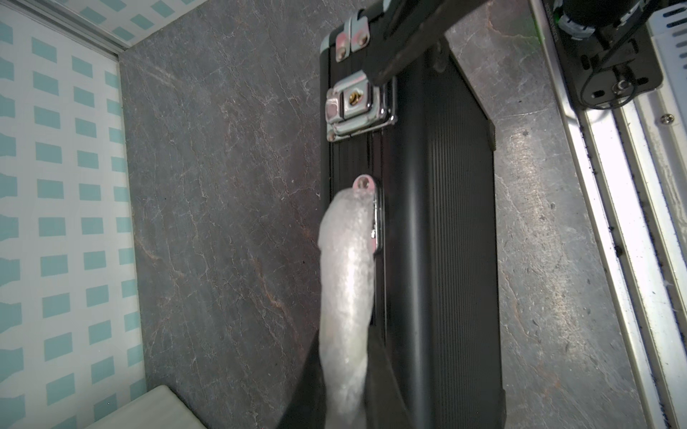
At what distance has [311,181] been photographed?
1.173 ft

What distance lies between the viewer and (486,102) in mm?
291

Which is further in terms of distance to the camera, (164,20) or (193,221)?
(164,20)

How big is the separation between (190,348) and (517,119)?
58.5 cm

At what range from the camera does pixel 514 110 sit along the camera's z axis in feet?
0.92

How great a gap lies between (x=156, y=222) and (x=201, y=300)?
0.17 meters

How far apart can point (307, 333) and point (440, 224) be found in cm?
29.8

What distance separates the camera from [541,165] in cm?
27.1

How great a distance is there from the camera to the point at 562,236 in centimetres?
26.2

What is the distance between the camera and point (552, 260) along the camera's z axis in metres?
0.26

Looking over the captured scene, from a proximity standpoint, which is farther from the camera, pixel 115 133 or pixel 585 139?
pixel 115 133

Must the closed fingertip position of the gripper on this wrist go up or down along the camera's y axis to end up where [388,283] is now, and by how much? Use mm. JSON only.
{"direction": "up", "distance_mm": 18}

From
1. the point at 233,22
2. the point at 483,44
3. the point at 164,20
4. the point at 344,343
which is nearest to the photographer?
the point at 344,343

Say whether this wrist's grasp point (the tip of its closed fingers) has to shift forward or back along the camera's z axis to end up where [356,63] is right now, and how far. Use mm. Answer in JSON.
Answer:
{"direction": "forward", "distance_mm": 28}

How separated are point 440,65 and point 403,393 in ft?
0.49

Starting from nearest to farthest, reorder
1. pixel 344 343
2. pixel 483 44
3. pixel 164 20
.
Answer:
pixel 344 343, pixel 483 44, pixel 164 20

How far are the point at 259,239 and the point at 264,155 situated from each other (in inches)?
4.97

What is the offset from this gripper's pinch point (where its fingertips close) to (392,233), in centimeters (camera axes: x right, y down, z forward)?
(2.0, -3.9, 1.5)

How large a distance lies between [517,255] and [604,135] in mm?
148

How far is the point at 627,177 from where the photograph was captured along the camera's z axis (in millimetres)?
249

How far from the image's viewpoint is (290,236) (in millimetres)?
364

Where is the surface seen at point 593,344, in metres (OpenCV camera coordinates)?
(0.256, 0.134, 0.250)

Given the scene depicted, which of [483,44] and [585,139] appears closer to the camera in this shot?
[585,139]

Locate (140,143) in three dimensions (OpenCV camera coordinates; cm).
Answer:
(-40.9, -12.0, 47.3)

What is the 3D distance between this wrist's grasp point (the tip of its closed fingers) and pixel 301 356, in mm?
304

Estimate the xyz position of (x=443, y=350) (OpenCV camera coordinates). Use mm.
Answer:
(46, 64, 115)

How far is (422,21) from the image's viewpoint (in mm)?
80
